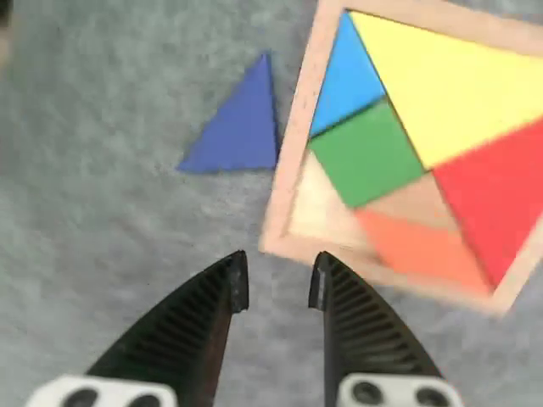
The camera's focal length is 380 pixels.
Suppose an object were set at the exact midpoint of the green square and the yellow triangle located at [459, 92]. Would it show up left of the green square in the image?
no
Would it be false to say the yellow triangle located at [459, 92] is to the right of the green square from the camera's view?
no
